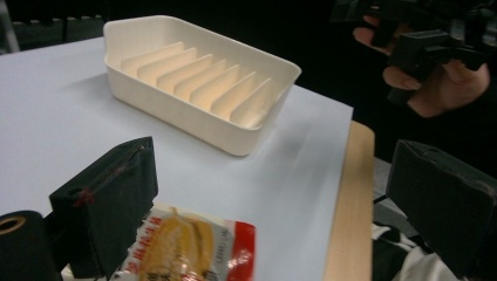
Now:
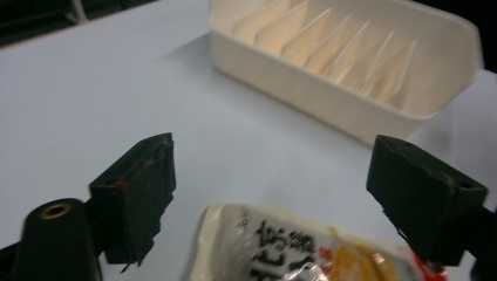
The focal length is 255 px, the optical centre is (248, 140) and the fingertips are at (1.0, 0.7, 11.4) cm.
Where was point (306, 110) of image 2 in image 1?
[182, 128]
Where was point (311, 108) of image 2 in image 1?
[184, 125]
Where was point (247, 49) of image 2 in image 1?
[132, 81]
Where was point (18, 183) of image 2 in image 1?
out of view
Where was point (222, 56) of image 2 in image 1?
[115, 87]
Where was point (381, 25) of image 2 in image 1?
[235, 63]
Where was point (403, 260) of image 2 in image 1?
[223, 227]
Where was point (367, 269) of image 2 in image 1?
[186, 230]
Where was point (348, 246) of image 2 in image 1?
[179, 218]
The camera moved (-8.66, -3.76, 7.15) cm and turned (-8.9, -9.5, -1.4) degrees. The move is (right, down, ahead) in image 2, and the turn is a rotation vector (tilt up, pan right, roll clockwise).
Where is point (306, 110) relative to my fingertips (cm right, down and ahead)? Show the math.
In image 1: (182, 128)
Lens distortion: small
With the camera's turn undone = (182, 128) rotated by (8.9, 9.5, 1.4) degrees = (226, 87)
Disparity in x = 226 − 306 = -80 px
Pixels from centre = 226 − 248 = -22 px
Depth = (focal length × move right − pixels from centre × move ahead) ÷ disparity = (255 × (-8.66) − (-22) × 7.15) ÷ (-80) = (-2208.3 − (-157.3)) ÷ (-80) = -2051 ÷ (-80) = 25.6 cm
Right of the camera = (x − centre x) × depth ÷ focal length = (306 − 248) × 25.6 ÷ 255 = 5.8 cm
Down from the camera = (y − centre y) × depth ÷ focal length = (110 − 140) × 25.6 ÷ 255 = -3.0 cm
From the fingertips = (right, down, depth) − fingertips = (5.8, -3.0, 25.6) − (1.0, 0.7, 11.4) = (4.8, -3.7, 14.2) cm
Between the fingers? no
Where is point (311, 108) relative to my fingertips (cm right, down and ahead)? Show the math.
In image 1: (184, 125)
Lens distortion: small
With the camera's turn undone = (184, 125) rotated by (8.9, 9.5, 1.4) degrees = (228, 84)
Disparity in x = 228 − 311 = -83 px
Pixels from centre = 228 − 248 = -20 px
Depth = (focal length × move right − pixels from centre × move ahead) ÷ disparity = (255 × (-8.66) − (-20) × 7.15) ÷ (-83) = (-2208.3 − (-143)) ÷ (-83) = -2065.3 ÷ (-83) = 24.9 cm
Right of the camera = (x − centre x) × depth ÷ focal length = (311 − 248) × 24.9 ÷ 255 = 6.2 cm
Down from the camera = (y − centre y) × depth ÷ focal length = (108 − 140) × 24.9 ÷ 255 = -3.1 cm
From the fingertips = (right, down, depth) − fingertips = (6.2, -3.1, 24.9) − (1.0, 0.7, 11.4) = (5.2, -3.8, 13.5) cm
Between the fingers? no
